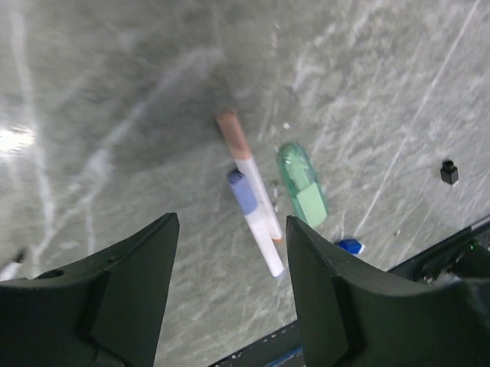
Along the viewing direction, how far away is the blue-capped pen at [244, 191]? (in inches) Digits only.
8.1

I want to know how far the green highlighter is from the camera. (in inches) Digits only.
9.0

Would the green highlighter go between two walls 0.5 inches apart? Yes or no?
No.

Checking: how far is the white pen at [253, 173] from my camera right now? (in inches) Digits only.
8.0

